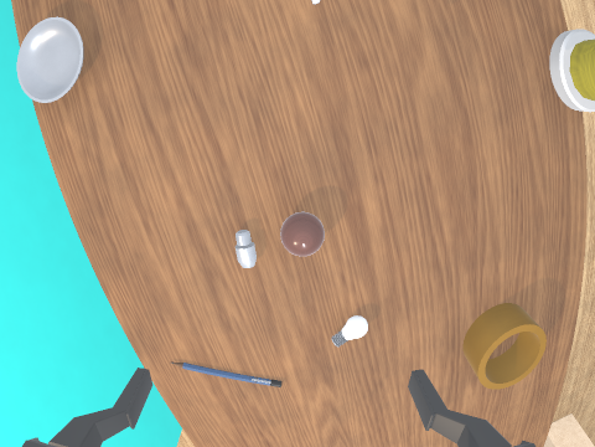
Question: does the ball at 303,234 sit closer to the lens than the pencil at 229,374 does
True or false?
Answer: True

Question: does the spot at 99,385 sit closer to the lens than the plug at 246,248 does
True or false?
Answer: False

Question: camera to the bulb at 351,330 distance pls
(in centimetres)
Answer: 35.8 cm

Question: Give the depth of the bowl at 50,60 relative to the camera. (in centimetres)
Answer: 28.1 cm

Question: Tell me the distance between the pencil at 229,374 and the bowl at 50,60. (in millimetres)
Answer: 399 mm

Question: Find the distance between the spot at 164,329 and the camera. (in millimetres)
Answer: 382 mm

